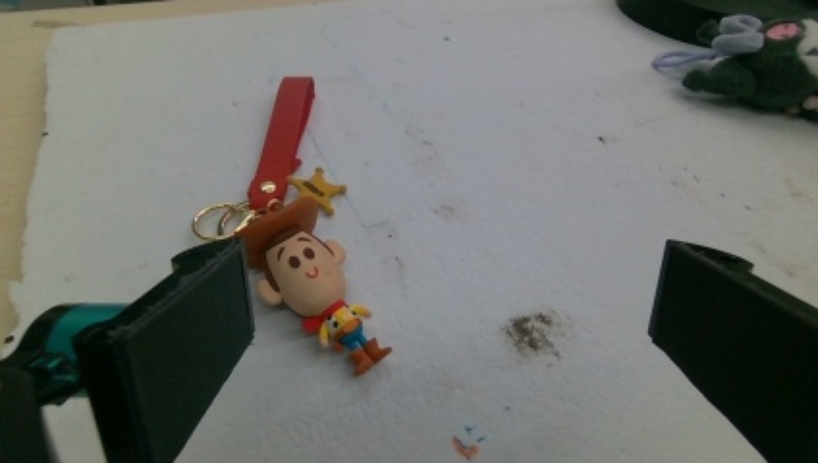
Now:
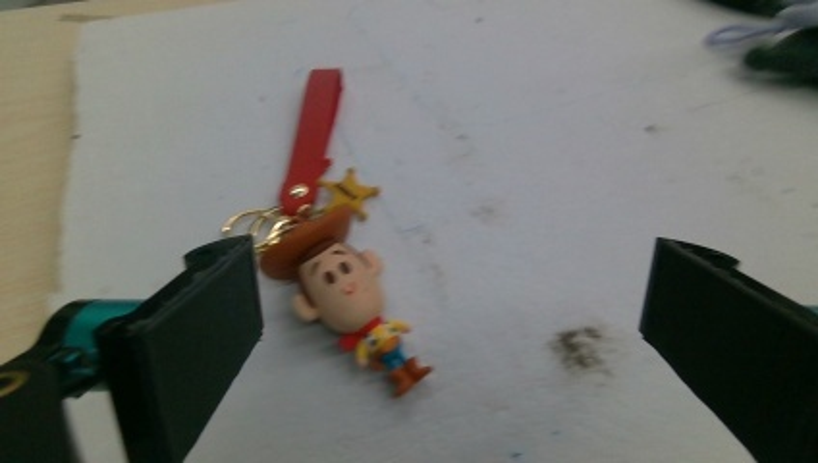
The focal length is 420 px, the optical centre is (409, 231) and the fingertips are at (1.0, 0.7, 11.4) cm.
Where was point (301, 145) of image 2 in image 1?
[271, 146]
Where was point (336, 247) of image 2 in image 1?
[302, 235]
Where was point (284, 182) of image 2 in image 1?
[254, 179]
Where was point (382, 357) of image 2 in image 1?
[343, 339]
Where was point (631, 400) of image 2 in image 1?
[578, 379]
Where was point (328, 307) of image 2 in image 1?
[292, 290]
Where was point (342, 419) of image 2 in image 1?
[303, 397]
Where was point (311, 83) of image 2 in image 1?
[283, 90]
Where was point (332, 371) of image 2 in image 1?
[296, 353]
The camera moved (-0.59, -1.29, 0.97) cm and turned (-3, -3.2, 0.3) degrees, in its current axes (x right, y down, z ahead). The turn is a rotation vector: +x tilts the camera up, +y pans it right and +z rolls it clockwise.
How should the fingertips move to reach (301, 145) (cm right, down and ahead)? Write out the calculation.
Match in image 1: (271, 146)
Lens distortion: small
With the camera's turn undone = (271, 146) rotated by (3, 3.2, -0.3) degrees = (295, 125)
Shift in y = 125 - 145 = -20 px
Pixels from centre = 125 - 231 = -106 px
Depth = (focal length · move down - pixels from centre · move ahead) / shift = (420 · (-1.29) - (-106) · 0.97) / (-20) = (-541.8 - (-102.82)) / (-20) = -438.98 / (-20) = 21.9 cm
Right of the camera = (x - centre x) · depth / focal length = (301 - 409) · 21.9 / 420 = -5.6 cm
Down from the camera = (y - centre y) · depth / focal length = (145 - 231) · 21.9 / 420 = -4.5 cm
From the fingertips = (right, down, depth) - fingertips = (-5.6, -4.5, 21.9) - (1.0, 0.7, 11.4) = (-6.6, -5.2, 10.5) cm
Would the fingertips close on that exact spot? no
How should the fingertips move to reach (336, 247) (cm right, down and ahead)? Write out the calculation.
Match in image 1: (302, 235)
Lens distortion: small
With the camera's turn undone = (302, 235) rotated by (3, 3.2, -0.3) degrees = (327, 214)
Shift in y = 214 - 247 = -33 px
Pixels from centre = 214 - 231 = -17 px
Depth = (focal length · move down - pixels from centre · move ahead) / shift = (420 · (-1.29) - (-17) · 0.97) / (-33) = (-541.8 - (-16.49)) / (-33) = -525.31 / (-33) = 15.9 cm
Right of the camera = (x - centre x) · depth / focal length = (336 - 409) · 15.9 / 420 = -2.8 cm
Down from the camera = (y - centre y) · depth / focal length = (247 - 231) · 15.9 / 420 = 0.6 cm
From the fingertips = (right, down, depth) - fingertips = (-2.8, 0.6, 15.9) - (1.0, 0.7, 11.4) = (-3.8, -0.1, 4.5) cm
Would the fingertips close on that exact spot? no
